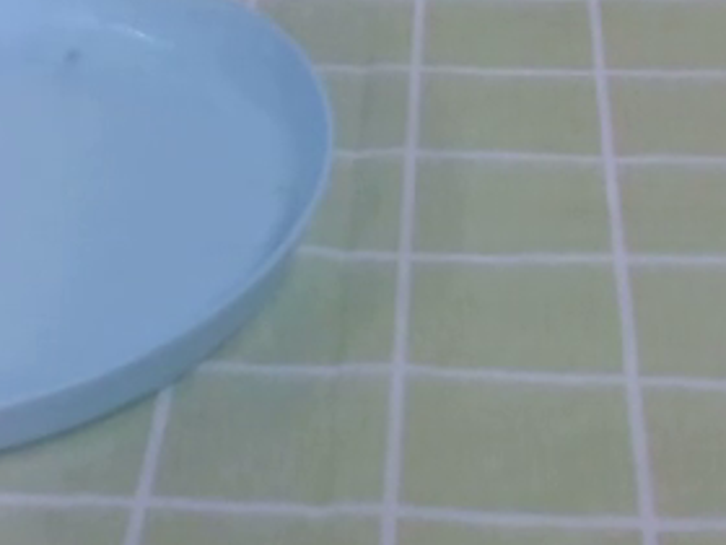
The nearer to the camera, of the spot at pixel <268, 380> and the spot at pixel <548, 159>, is the spot at pixel <268, 380>.
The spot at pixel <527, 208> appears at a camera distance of 395mm.
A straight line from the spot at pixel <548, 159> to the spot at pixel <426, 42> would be 70mm long.
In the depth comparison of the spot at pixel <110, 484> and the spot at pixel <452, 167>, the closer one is the spot at pixel <110, 484>.
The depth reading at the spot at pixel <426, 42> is 465mm.
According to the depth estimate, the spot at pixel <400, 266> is 377mm from the camera.
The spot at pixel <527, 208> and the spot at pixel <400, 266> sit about 39mm from each other.
